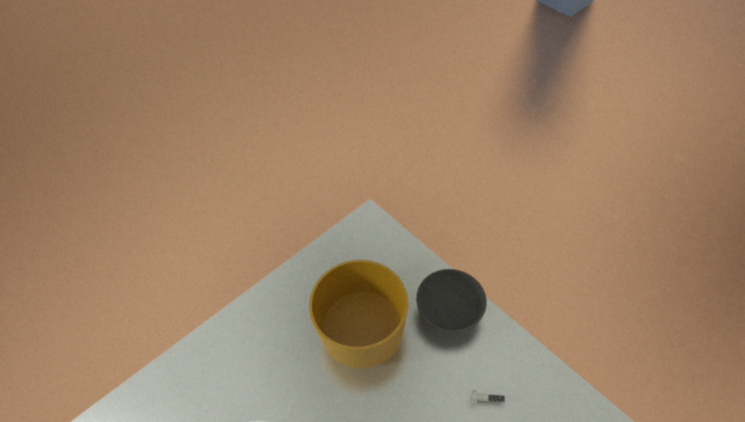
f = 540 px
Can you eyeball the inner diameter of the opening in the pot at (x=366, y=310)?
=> 5.5 in
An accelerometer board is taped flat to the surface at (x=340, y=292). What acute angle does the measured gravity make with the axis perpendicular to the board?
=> 84°
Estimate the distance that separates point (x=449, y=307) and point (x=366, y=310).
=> 5.3 in
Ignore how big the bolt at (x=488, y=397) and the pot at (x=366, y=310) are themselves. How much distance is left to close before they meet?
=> 5.0 in
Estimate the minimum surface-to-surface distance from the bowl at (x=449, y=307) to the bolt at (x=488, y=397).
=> 3.3 in
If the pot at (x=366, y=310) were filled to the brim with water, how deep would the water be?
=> 3.4 in
